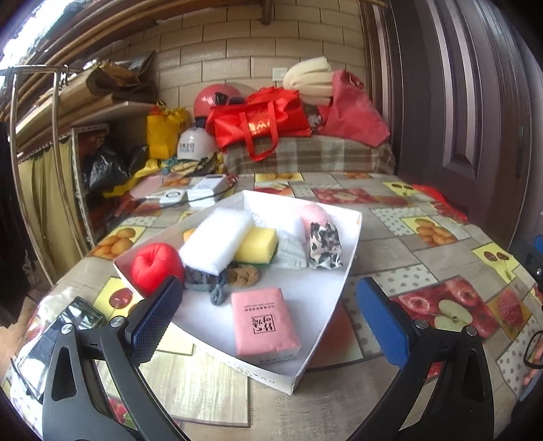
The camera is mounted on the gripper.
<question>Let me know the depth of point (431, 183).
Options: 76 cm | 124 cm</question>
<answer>76 cm</answer>
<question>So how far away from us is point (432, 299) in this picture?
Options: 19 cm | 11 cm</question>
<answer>19 cm</answer>
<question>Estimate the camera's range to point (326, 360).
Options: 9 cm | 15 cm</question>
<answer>15 cm</answer>
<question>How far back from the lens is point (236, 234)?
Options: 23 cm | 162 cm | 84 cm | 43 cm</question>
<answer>23 cm</answer>
